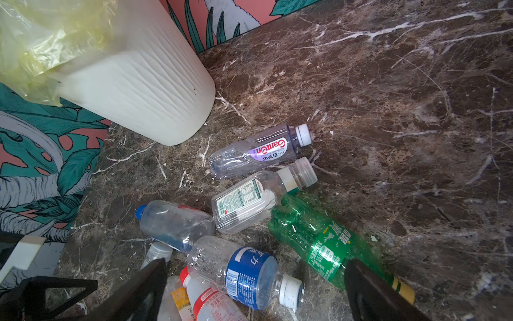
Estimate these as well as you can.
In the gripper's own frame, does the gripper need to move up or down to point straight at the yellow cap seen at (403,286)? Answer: down
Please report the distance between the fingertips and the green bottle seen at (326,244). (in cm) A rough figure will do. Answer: 13
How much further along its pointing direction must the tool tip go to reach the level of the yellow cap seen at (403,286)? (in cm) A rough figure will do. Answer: 5
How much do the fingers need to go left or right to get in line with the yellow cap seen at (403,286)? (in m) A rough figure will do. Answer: right: 0.15
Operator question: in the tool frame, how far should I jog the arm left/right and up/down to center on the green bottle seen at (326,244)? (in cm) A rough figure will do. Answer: right: 8 and down: 7
